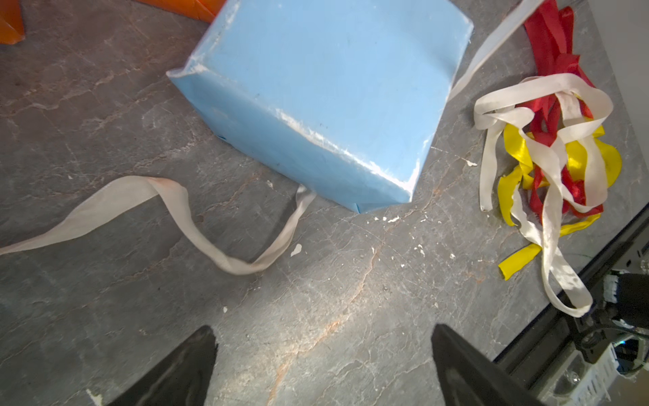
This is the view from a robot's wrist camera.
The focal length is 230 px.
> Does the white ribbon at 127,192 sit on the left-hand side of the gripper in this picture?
Yes.
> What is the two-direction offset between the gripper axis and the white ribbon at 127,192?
0.130 m left, 0.027 m up.
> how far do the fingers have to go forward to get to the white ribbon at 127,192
Around 0.076 m.
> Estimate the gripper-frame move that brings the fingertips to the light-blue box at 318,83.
0.002 m left, 0.088 m up, 0.066 m forward.
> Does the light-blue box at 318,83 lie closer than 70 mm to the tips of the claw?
No.
